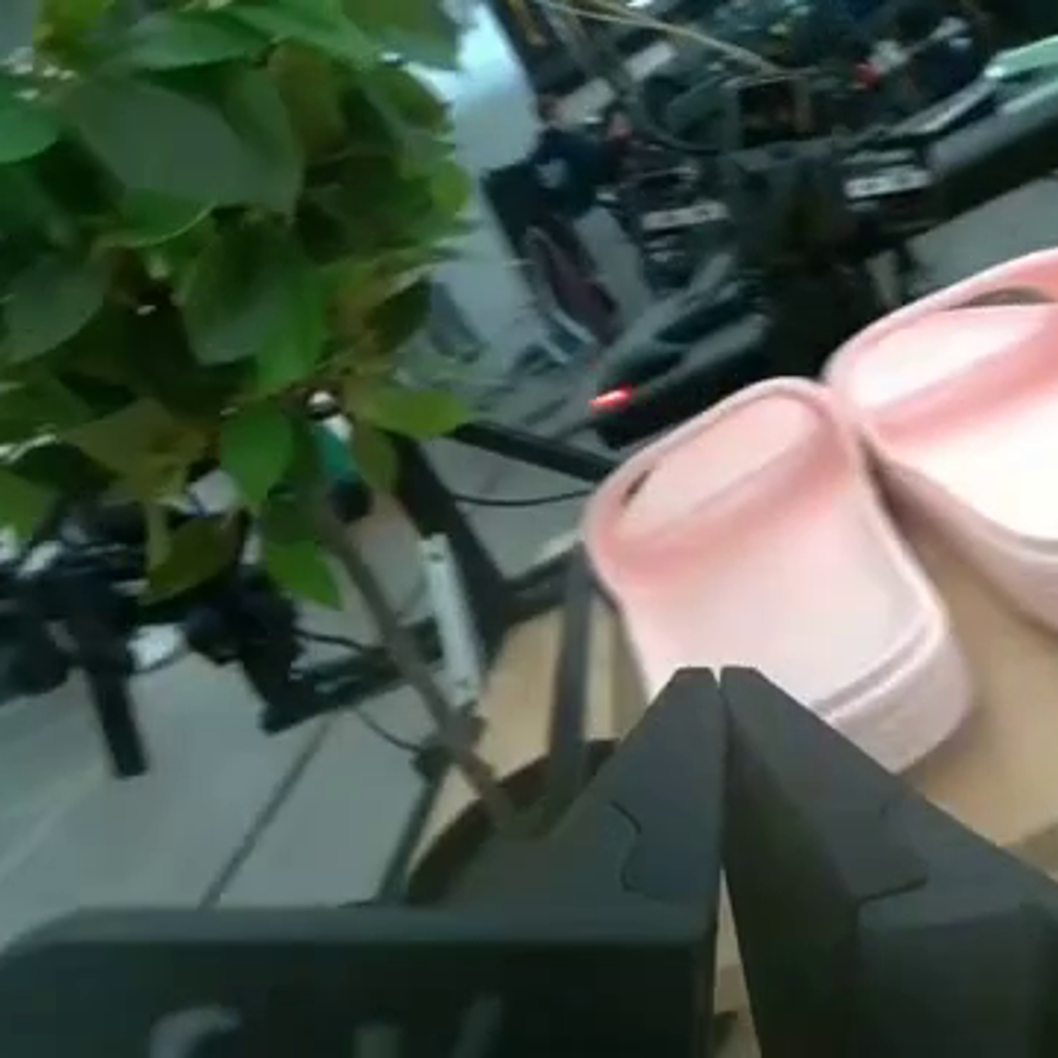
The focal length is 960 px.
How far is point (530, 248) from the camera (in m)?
4.651
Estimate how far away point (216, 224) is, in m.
0.210
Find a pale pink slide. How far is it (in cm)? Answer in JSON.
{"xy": [750, 556], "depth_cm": 29.0}
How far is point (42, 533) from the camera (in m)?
0.277
